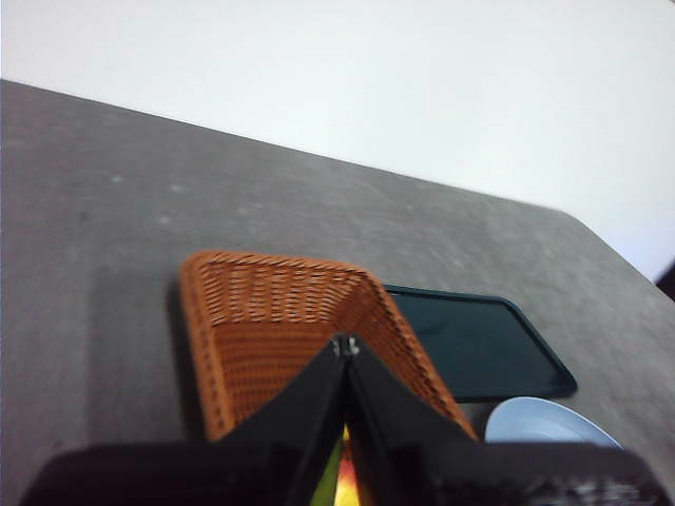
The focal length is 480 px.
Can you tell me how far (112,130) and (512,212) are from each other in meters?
0.777

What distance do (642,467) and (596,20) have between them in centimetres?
100.1

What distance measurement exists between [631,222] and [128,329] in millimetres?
1289

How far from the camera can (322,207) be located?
0.704 meters

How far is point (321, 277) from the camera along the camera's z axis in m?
0.466

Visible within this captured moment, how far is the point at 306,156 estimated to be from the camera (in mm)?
830

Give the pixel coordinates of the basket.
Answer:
[275, 317]

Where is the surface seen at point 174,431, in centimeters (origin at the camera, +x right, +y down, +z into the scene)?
(-12.0, 12.5, 33.8)

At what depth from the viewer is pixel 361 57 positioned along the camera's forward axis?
773mm

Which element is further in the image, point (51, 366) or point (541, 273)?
point (541, 273)

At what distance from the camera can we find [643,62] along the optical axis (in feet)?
3.089

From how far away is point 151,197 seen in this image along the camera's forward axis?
55.2cm

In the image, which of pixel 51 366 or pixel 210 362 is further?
pixel 51 366

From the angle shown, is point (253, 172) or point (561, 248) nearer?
point (253, 172)

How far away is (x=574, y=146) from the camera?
3.398 ft

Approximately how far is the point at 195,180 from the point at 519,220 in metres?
0.677

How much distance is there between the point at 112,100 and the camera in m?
0.695

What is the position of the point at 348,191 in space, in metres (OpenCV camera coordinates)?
(0.005, -0.103, 0.787)
